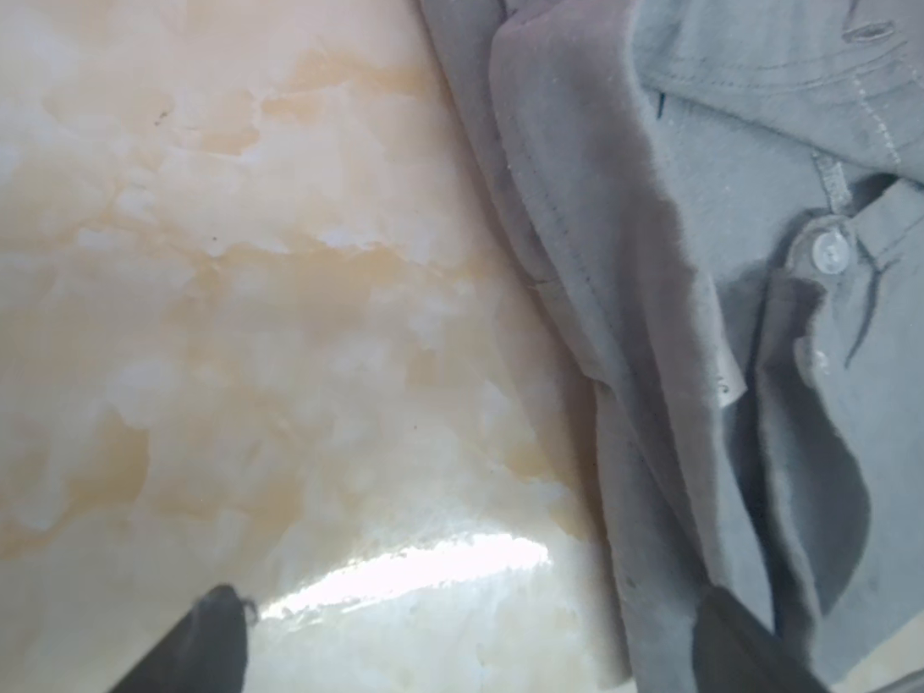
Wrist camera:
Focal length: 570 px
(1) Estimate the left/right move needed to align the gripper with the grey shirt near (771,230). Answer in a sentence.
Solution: I'd say 9.2cm right.
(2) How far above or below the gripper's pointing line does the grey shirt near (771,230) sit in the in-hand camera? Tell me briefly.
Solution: 2.9cm up in the tool frame.
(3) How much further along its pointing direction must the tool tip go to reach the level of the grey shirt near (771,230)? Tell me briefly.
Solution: Around 9.4cm to go.
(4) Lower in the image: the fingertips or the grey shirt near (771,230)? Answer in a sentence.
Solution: In the image, the fingertips appear lower than the grey shirt near (771,230).
